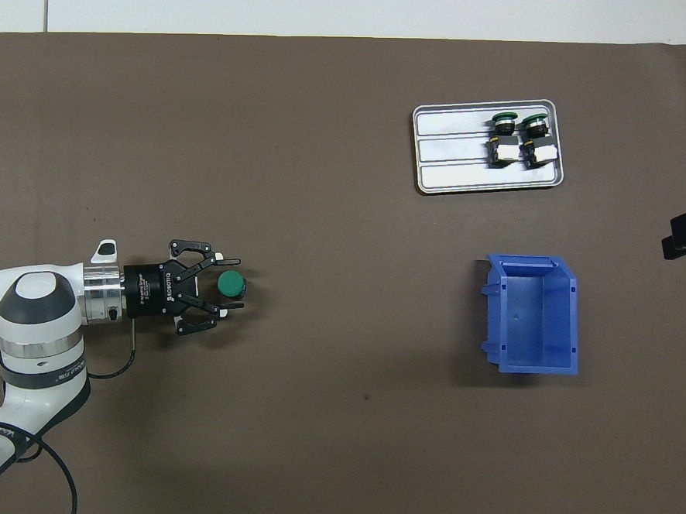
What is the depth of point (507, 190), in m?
0.867
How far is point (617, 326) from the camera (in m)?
0.846
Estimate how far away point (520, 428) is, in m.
0.836
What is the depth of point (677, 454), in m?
0.830
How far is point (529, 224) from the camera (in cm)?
85.9
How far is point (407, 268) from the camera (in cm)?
85.1
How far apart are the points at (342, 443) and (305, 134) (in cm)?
50.2
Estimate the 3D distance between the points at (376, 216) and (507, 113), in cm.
27.0
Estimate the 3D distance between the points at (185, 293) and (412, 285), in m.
0.360
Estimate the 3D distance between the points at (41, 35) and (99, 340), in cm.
51.7
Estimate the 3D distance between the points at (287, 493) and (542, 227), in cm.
58.7
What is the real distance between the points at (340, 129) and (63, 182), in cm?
46.1
